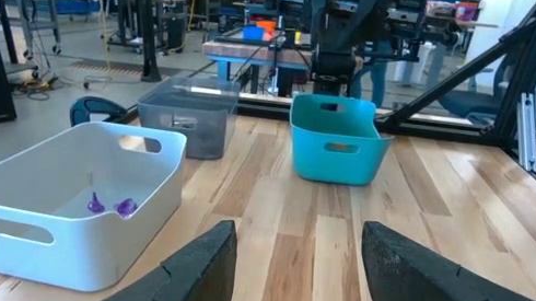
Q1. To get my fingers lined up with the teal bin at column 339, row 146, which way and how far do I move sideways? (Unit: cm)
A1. Right: 8.4 centimetres.

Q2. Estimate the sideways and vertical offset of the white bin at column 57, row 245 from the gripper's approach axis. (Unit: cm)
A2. Left: 17.9 centimetres, down: 9.0 centimetres.

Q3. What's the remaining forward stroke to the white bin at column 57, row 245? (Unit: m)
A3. 0.146 metres.

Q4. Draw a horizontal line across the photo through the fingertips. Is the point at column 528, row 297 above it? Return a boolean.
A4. False.

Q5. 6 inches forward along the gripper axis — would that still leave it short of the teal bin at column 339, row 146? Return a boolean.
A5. True

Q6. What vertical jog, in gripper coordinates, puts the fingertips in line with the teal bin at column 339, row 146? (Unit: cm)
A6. Down: 7.1 centimetres.

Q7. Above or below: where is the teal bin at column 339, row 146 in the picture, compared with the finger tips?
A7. Above.

